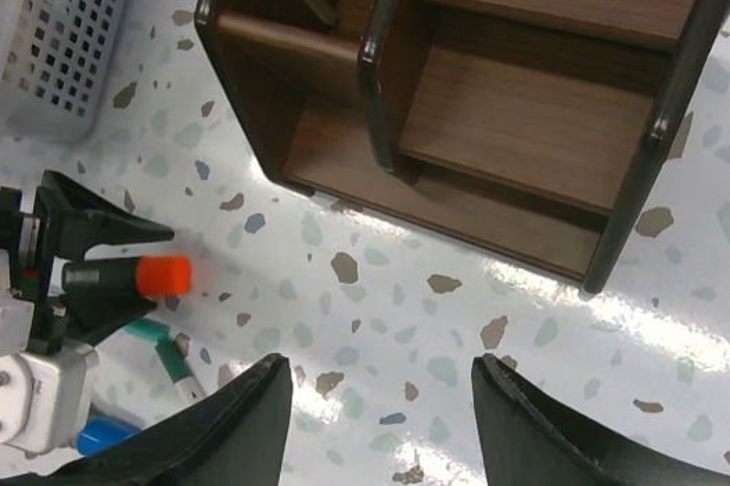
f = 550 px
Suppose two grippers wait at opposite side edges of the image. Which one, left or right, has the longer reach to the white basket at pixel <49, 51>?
right

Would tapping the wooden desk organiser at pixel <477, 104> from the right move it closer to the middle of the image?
yes

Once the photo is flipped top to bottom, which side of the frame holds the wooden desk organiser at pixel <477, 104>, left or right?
right

